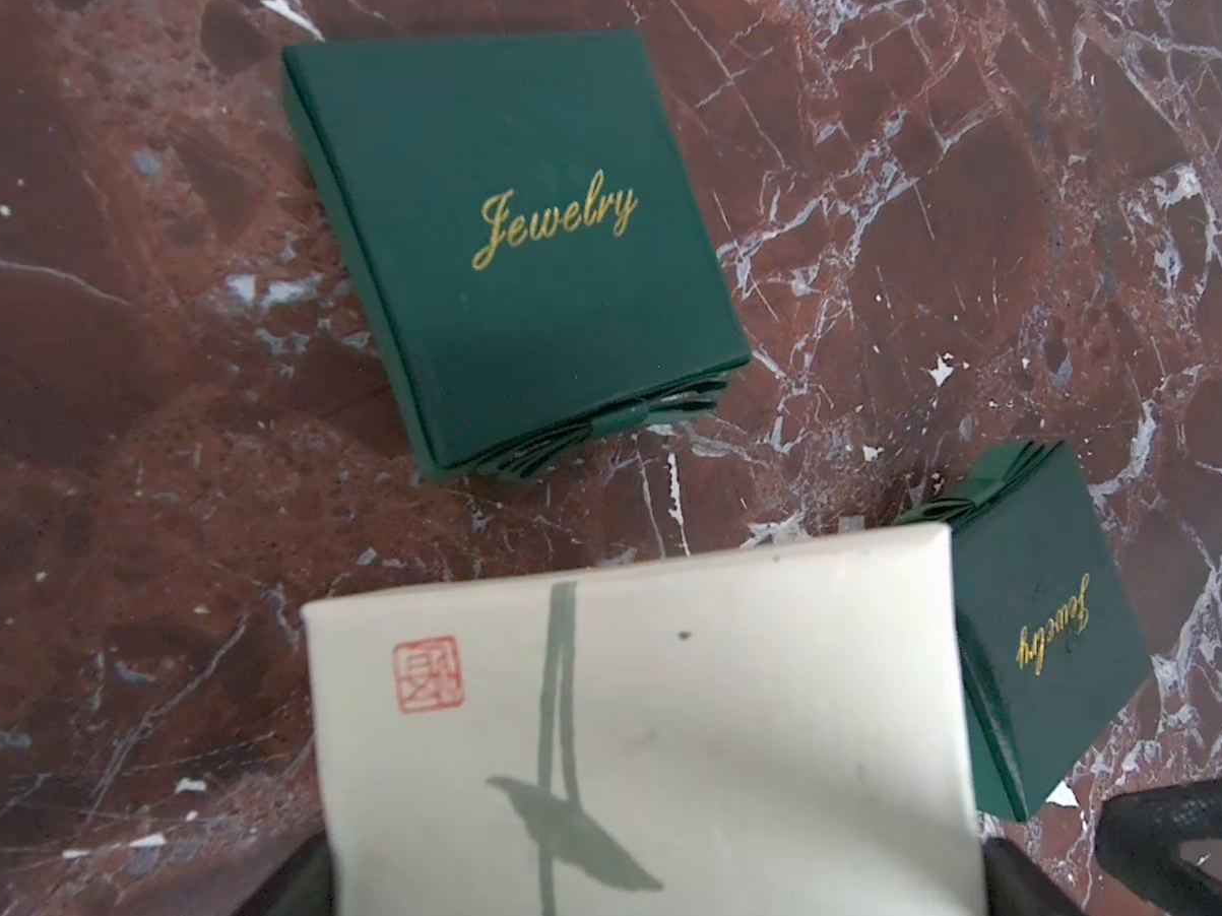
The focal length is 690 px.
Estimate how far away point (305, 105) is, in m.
0.14
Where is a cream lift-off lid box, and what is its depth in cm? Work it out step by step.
Position in the image: (645, 778)
Opposite edges: (336, 867), (973, 810)
Apparent size = sqrt((973 - 336)^2 + (867 - 810)^2) = 640 px
Actual size ≈ 8.2 cm
Depth = focal length * actual size / apparent size = 690 * 8.2 / 640 = 8.8 cm
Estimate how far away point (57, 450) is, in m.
0.14
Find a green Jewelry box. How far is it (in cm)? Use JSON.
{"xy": [490, 151], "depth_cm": 15.2}
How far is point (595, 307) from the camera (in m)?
0.16
